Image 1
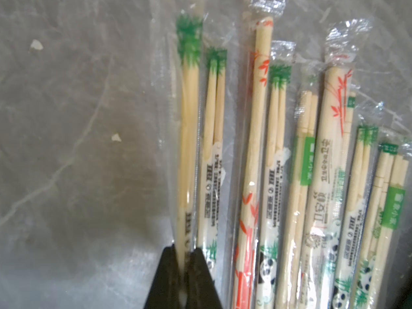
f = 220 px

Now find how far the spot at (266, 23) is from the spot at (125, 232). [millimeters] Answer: 122 millimeters
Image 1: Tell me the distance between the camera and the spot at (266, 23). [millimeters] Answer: 113 millimeters
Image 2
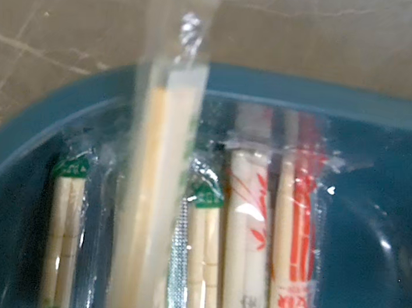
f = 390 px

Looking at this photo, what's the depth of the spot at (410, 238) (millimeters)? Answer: 154 millimeters
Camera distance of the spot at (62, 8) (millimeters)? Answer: 118 millimeters
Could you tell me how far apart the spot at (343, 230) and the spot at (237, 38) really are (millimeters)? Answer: 69 millimeters
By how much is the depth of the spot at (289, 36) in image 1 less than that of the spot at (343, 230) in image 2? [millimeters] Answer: 22 millimeters
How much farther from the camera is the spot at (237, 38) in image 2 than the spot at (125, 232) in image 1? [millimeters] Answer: 33 millimeters
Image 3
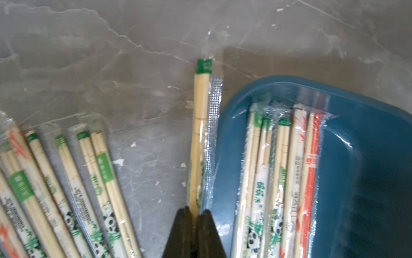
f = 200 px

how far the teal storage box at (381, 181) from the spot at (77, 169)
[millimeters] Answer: 281 millimeters
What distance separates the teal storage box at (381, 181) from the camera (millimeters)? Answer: 190 millimeters
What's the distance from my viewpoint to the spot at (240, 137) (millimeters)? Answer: 199 millimeters
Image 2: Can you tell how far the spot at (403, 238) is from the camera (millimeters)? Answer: 155 millimeters
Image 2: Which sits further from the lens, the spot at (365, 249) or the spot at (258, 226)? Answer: the spot at (365, 249)
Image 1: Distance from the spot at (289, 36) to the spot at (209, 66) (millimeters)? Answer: 53 millimeters
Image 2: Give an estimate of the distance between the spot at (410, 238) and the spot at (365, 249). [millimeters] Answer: 13 millimeters
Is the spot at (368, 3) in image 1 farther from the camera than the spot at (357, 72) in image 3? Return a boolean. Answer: false
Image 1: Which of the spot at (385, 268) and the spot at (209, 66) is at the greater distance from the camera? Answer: the spot at (385, 268)
